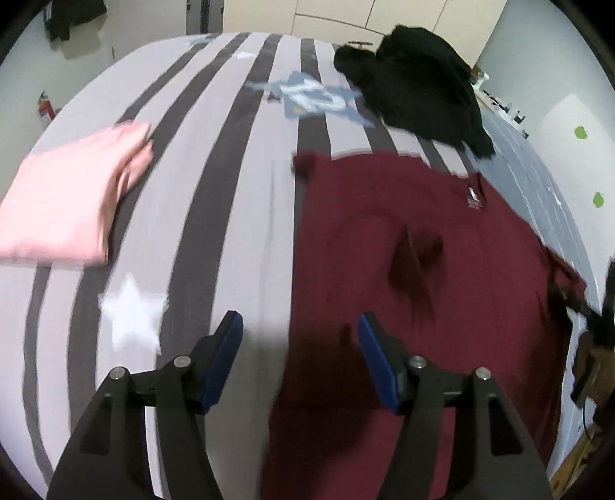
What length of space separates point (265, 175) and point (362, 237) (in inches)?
4.53

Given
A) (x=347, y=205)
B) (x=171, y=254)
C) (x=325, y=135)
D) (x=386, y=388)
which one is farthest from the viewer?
(x=325, y=135)

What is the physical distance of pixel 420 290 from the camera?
0.180 metres

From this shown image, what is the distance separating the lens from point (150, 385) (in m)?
0.060

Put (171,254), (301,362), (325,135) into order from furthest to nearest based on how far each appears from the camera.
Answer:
(325,135) > (171,254) > (301,362)

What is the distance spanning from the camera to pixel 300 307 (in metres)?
0.169

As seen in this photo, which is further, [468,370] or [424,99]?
[424,99]

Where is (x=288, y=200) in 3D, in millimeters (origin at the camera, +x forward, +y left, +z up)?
(223, 14, 46)

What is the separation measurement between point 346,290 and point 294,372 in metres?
0.073

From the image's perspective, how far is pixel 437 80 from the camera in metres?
0.272

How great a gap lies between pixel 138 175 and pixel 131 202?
0.034 meters

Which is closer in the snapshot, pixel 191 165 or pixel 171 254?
pixel 171 254

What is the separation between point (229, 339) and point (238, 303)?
0.266 ft

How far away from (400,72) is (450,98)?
4.00 inches

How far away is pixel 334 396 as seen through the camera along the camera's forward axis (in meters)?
0.136

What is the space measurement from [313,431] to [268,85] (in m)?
0.454

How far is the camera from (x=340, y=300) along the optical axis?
0.567ft

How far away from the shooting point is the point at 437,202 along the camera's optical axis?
0.794ft

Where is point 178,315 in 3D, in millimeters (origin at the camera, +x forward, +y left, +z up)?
(155, 94, -50)

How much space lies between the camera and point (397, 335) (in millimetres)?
168

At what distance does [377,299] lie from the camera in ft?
0.584

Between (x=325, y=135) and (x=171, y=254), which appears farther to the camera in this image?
(x=325, y=135)

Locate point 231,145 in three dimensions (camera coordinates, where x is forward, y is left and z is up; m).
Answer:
(0.245, 0.083, 0.120)
